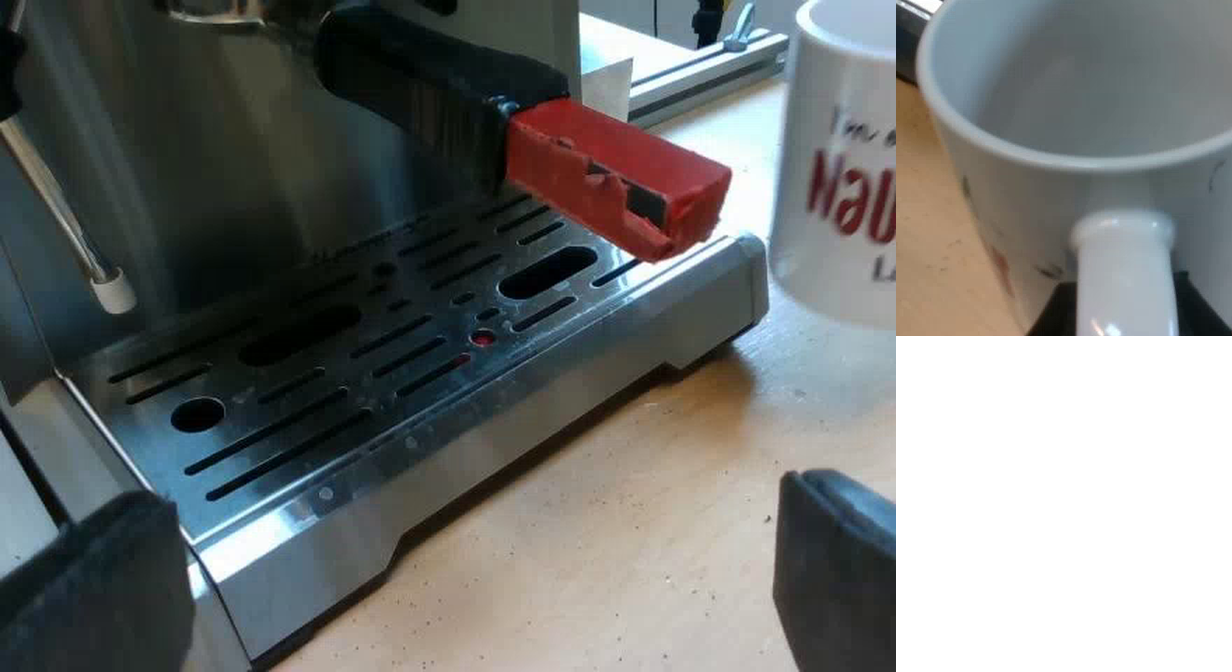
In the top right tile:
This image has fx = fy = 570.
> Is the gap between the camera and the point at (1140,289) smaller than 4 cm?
nope
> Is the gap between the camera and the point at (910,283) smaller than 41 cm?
yep
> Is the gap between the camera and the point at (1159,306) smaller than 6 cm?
nope
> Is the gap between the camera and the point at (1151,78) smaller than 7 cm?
nope
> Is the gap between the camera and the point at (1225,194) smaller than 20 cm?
yep
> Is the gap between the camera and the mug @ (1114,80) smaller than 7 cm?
nope
